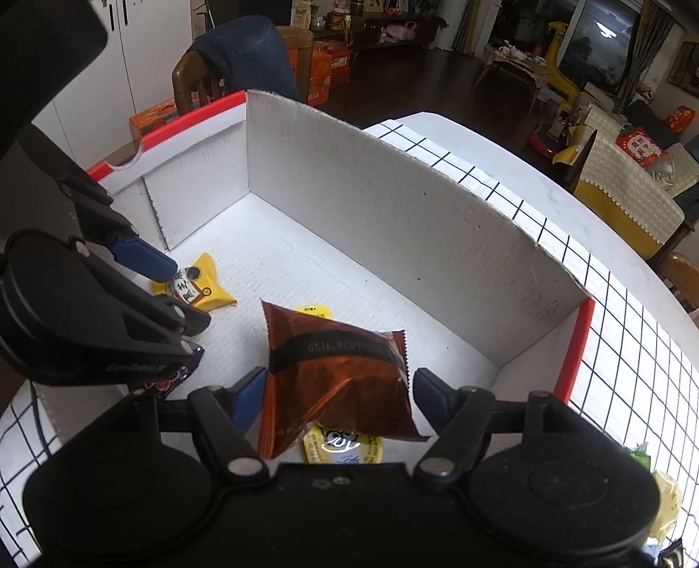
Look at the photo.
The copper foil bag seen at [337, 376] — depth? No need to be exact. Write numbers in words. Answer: Fourteen centimetres.
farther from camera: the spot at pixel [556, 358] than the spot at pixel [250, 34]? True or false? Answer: False.
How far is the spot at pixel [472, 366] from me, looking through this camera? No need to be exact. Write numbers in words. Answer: Twenty-three centimetres.
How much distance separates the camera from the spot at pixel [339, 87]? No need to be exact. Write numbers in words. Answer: Two hundred one centimetres.
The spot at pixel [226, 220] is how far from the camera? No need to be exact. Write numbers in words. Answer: Twenty-seven centimetres.
